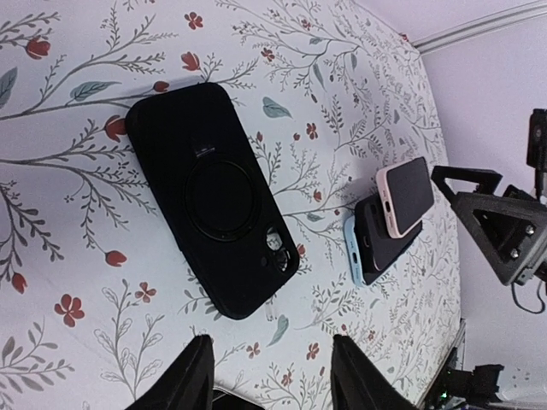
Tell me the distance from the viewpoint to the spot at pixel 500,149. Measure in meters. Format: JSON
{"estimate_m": 0.526}

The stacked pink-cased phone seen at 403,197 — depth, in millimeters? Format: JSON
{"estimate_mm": 297}

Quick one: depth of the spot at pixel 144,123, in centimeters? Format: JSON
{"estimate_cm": 14.9}

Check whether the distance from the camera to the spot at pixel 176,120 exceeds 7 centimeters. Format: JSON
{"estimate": true}

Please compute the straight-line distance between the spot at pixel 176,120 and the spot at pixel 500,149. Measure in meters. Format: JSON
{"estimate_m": 0.695}

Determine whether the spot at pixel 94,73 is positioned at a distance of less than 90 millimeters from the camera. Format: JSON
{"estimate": false}

